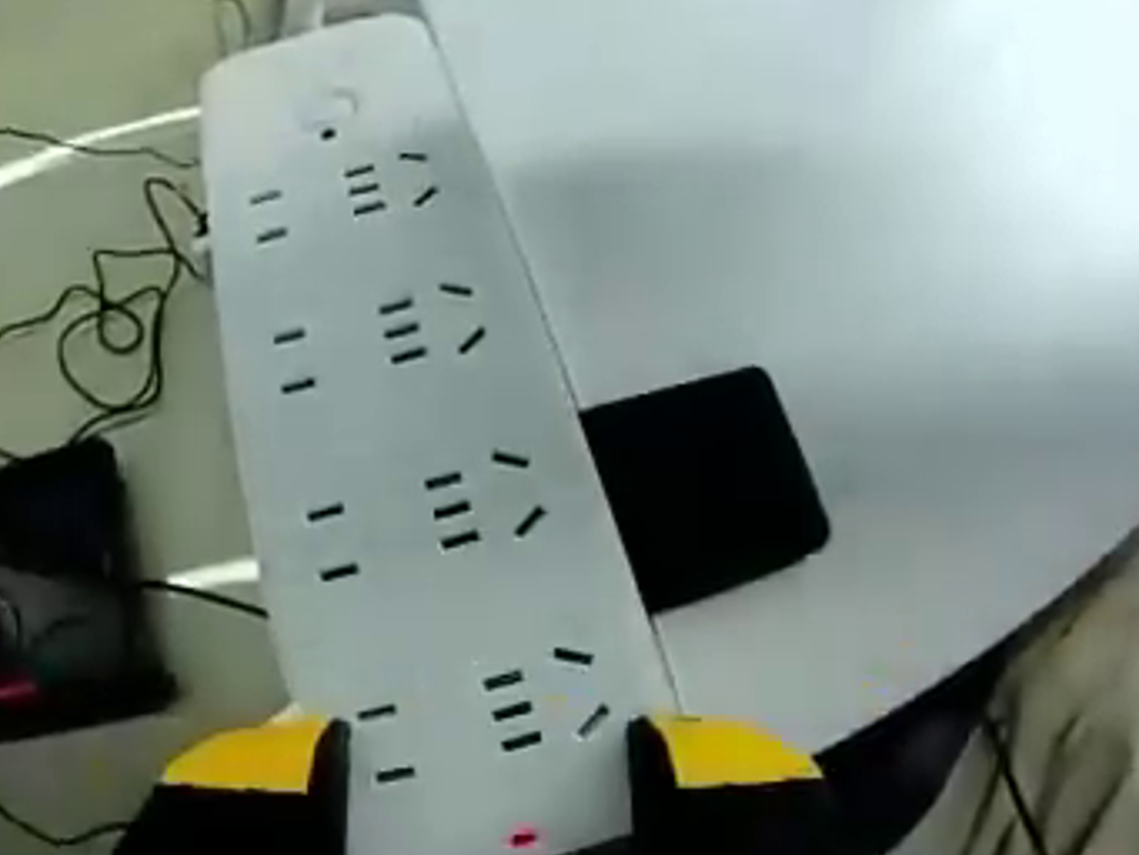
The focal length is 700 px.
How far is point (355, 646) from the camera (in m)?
0.131
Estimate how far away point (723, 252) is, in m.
0.190
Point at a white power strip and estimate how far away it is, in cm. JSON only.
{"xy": [452, 596], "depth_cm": 13.5}
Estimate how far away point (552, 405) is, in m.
0.151
